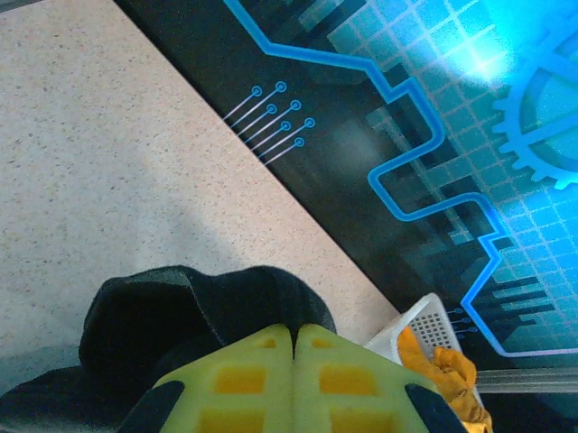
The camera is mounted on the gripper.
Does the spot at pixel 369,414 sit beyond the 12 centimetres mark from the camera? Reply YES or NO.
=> NO
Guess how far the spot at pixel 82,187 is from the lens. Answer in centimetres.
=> 40.4 centimetres
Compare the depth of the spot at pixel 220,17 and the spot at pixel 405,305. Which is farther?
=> the spot at pixel 405,305
